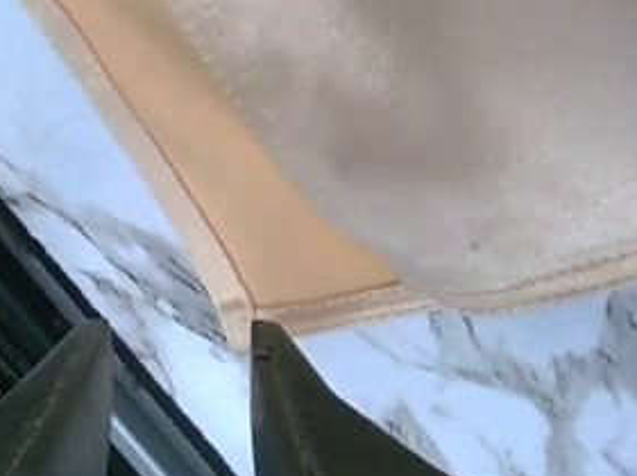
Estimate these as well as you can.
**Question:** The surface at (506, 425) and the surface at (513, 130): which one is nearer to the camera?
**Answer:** the surface at (513, 130)

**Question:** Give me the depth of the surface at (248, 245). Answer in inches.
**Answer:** 8.2 in

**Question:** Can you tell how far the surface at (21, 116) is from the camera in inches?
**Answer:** 8.1 in

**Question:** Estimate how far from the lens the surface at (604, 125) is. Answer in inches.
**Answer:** 6.4 in

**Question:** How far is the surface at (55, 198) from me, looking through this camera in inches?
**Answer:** 8.7 in

